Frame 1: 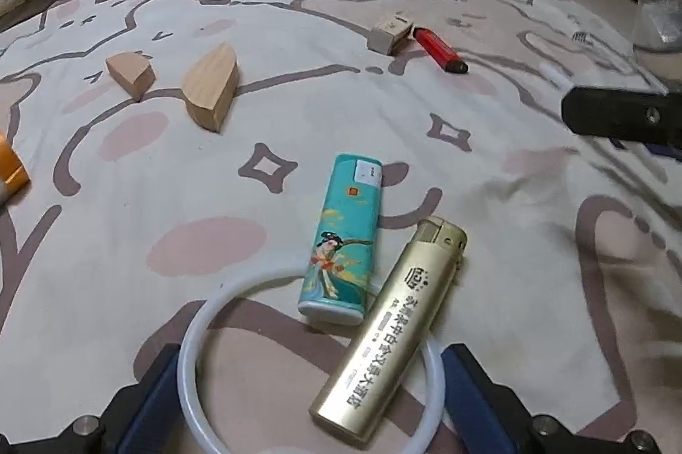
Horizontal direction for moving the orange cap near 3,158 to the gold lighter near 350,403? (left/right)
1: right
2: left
1
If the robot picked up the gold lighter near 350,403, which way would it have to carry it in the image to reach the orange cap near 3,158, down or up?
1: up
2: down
1
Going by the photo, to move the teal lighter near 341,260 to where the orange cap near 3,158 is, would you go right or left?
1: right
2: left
2
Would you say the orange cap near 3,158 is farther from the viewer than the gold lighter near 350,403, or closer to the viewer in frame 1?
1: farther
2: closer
1
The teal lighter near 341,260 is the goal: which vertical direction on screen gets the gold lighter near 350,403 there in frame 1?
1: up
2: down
1
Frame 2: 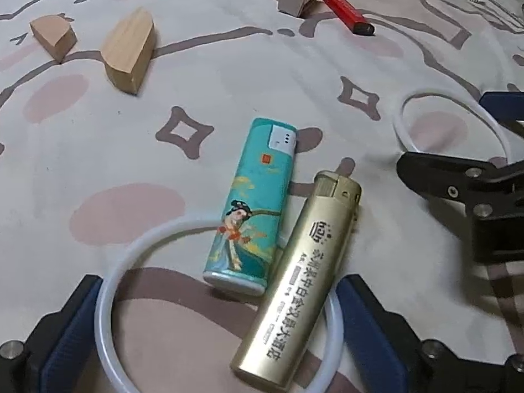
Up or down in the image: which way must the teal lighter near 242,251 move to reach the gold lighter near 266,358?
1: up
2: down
2
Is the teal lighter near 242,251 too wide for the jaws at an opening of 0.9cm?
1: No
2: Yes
2
